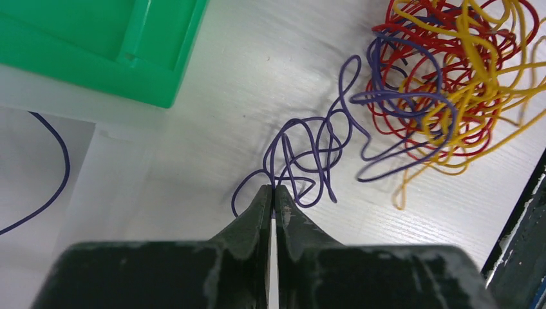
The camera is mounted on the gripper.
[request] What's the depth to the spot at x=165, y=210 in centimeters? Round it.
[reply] I'd estimate 16 centimetres.
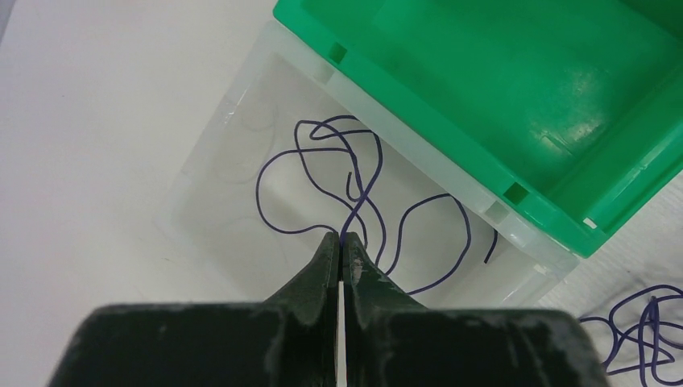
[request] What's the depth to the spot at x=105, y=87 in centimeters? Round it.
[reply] I'd estimate 28 centimetres.
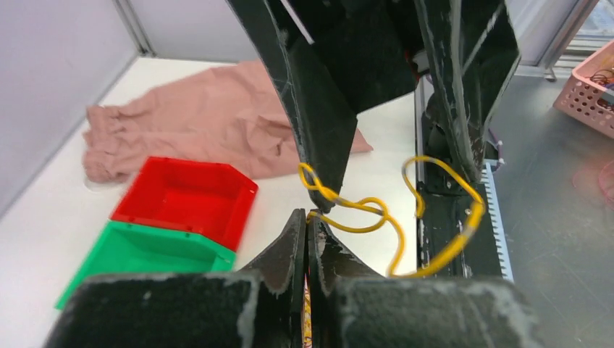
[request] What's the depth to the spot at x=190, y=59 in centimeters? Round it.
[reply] I'd estimate 86 centimetres.
